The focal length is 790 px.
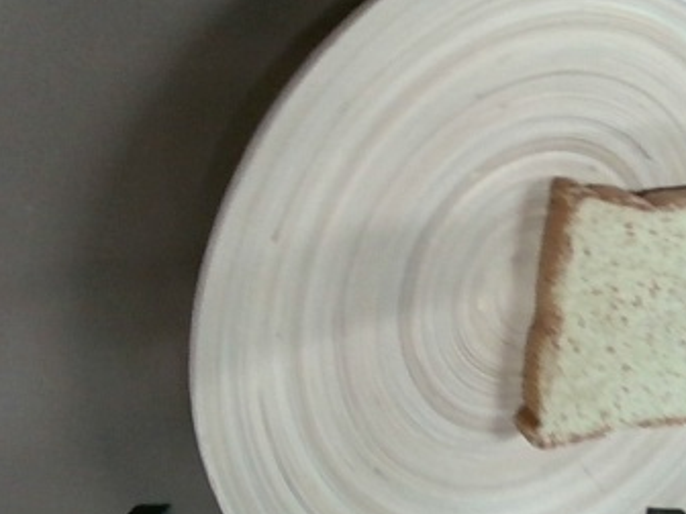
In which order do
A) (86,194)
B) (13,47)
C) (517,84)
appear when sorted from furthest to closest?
(517,84), (86,194), (13,47)

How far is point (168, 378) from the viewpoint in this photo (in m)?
0.297

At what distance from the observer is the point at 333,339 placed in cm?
29.1

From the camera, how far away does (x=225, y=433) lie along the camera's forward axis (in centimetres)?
26.5

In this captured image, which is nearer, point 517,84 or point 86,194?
point 86,194

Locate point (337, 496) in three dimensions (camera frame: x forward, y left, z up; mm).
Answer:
(308, 1, -92)

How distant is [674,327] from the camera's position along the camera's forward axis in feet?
1.108

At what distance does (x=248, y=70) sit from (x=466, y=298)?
0.124 meters

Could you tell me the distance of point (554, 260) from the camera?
1.043 ft

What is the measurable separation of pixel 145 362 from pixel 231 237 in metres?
0.074

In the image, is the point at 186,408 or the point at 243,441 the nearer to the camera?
the point at 243,441

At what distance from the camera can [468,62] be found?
26.8 centimetres

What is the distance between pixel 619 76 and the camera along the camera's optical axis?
302 millimetres

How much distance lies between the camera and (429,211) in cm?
29.4

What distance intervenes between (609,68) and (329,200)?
0.413ft

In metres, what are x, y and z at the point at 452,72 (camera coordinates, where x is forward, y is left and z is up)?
(0.266, -0.037, 0.063)

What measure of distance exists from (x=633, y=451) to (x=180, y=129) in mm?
263

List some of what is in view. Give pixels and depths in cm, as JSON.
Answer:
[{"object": "bread", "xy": [666, 309], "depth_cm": 33.4}, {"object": "plate", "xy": [393, 309], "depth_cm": 30.2}]
